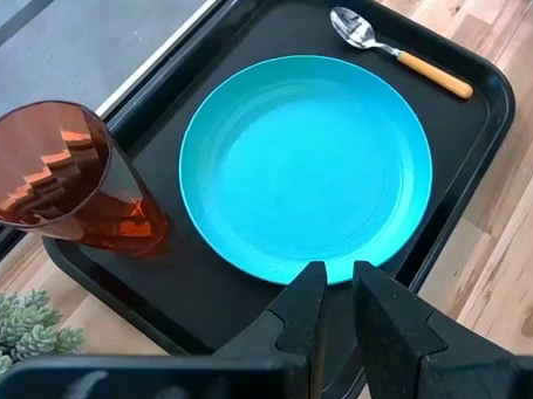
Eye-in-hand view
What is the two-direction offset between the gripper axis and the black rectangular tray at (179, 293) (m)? 0.14 m left and 0.14 m down
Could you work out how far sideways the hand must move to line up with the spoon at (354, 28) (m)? 0.04 m right
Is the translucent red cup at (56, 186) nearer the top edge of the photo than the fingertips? Yes
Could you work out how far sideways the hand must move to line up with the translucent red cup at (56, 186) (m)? 0.21 m left
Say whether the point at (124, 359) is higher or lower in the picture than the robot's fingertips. Lower
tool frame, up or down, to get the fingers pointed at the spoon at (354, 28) Up
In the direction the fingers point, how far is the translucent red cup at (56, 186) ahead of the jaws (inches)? Approx. 7 in
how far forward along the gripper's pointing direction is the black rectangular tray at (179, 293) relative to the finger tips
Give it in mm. Approx. 222 mm
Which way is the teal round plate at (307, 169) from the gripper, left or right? Left
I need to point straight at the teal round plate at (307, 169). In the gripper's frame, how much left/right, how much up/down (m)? 0.01 m left and 0.04 m down
